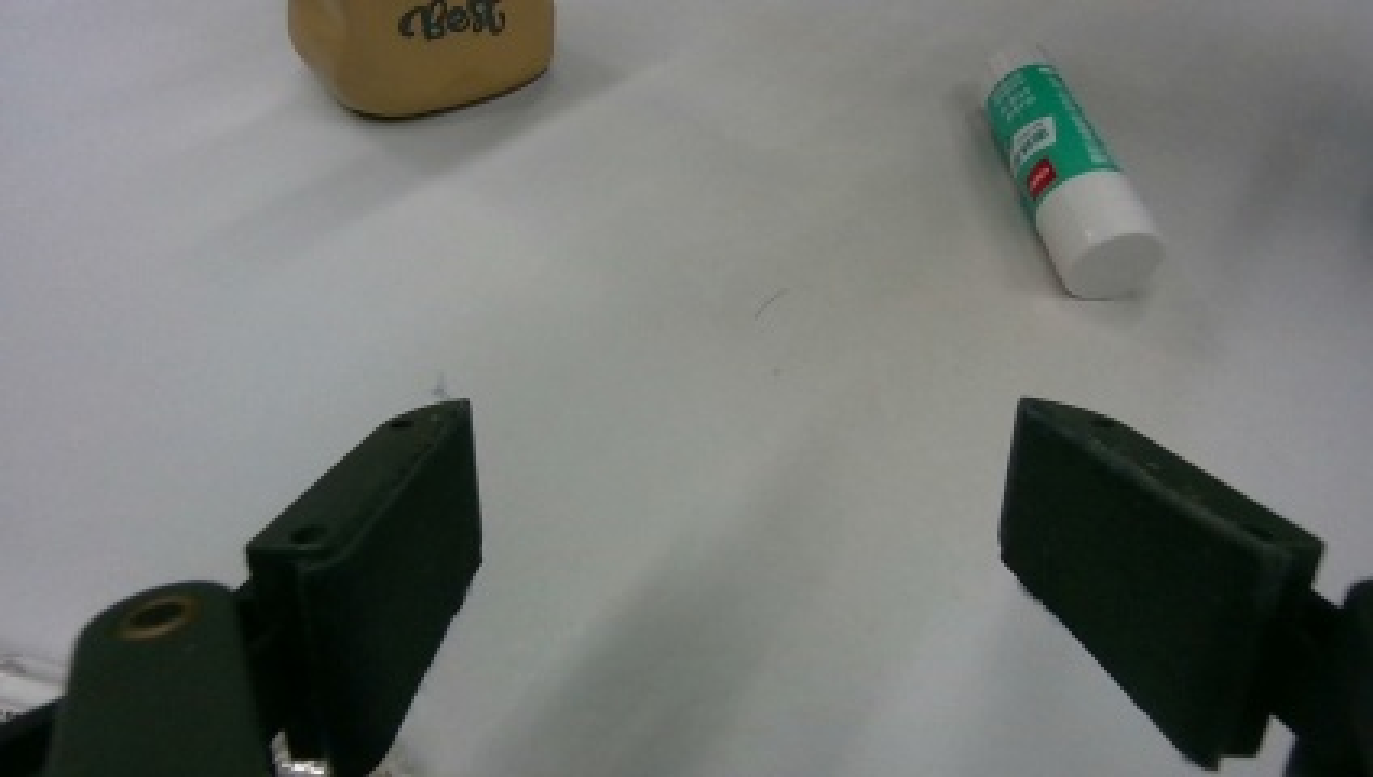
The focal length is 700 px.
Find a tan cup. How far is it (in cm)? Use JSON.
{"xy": [406, 56], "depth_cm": 21.0}
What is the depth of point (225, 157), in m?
0.21
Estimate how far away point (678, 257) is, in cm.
20.1
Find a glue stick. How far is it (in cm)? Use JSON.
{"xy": [1092, 221], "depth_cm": 18.8}
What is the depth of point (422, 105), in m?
0.23
